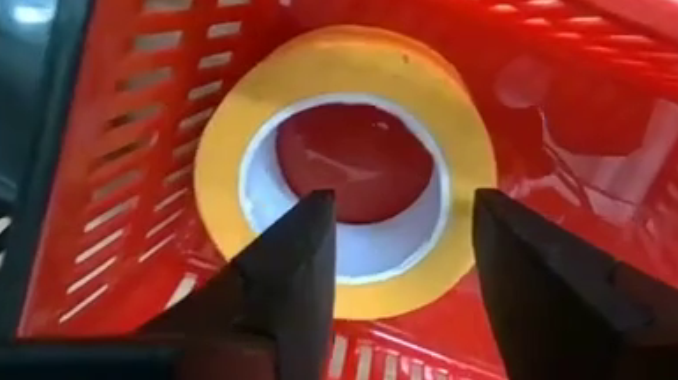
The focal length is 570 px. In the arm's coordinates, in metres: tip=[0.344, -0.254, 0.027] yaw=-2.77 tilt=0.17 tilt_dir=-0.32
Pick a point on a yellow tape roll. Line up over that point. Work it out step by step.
Yellow tape roll: pixel (347, 168)
Going straight down, the gripper lands at: (414, 162)
Gap right in the image ≈ -0.016 m
Gap up in the image ≈ -0.002 m
Image right, in the arm's axes = (cos(yaw), sin(yaw)) = (cos(-2.77), sin(-2.77)) = (-0.932, -0.363)
Image up, in the arm's axes = (-sin(yaw), cos(yaw)) = (0.363, -0.932)
Move = gap right × image right + gap up × image up = -0.016 × (-0.932, -0.363) + (-0.002) × (0.363, -0.932) = (0.014, 0.008) m
New position = tip + move = (0.344, -0.254) + (0.014, 0.008) = (0.358, -0.246) m
Length of the move = √(0.014² + 0.008²) = 0.016 m
Already lined up (within 0.02 m)? 0.016 < 0.02, so yes
